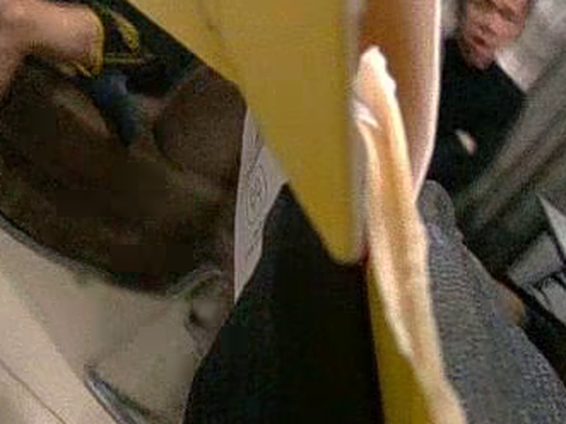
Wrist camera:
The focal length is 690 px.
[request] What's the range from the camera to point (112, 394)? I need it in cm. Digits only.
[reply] 132.5
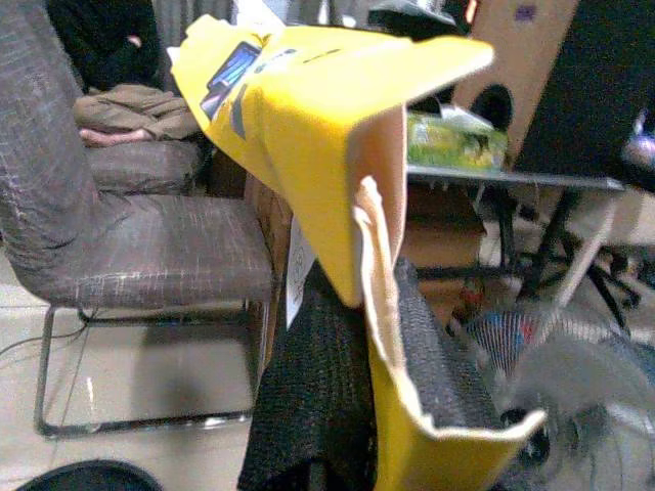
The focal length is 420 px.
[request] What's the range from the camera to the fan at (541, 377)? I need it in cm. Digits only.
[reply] 77.2
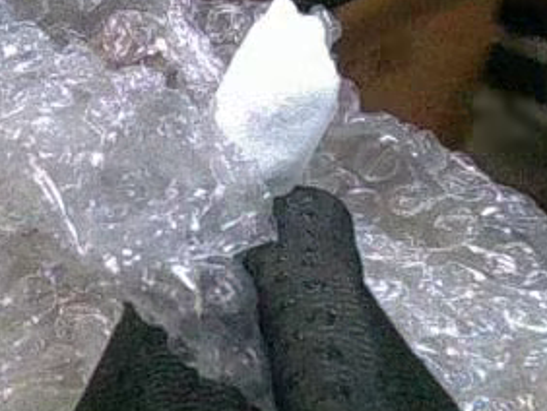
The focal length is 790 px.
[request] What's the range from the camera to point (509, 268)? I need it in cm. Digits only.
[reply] 11.2
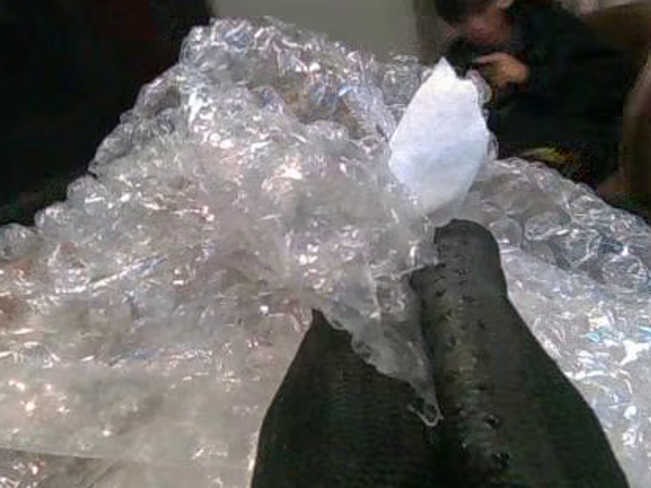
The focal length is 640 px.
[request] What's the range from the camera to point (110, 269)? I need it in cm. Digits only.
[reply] 11.5
